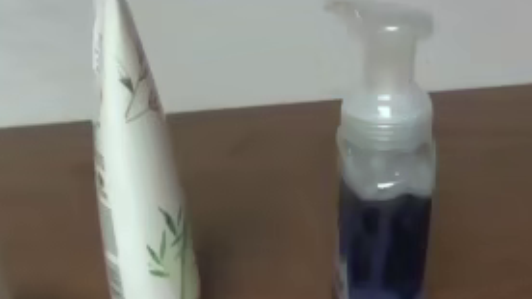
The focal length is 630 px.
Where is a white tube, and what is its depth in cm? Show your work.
Position in the image: (143, 213)
Opposite edges: (96, 154), (168, 144)
Size in the image = sqrt((168 - 96)^2 + (154 - 144)^2) = 73 px
Actual size: about 3.4 cm
Distance from the camera = focal length * actual size / size in the image = 630 * 3.4 / 73 = 29.3 cm
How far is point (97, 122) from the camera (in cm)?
29.0
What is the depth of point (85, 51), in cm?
58.8
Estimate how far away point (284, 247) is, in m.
0.416
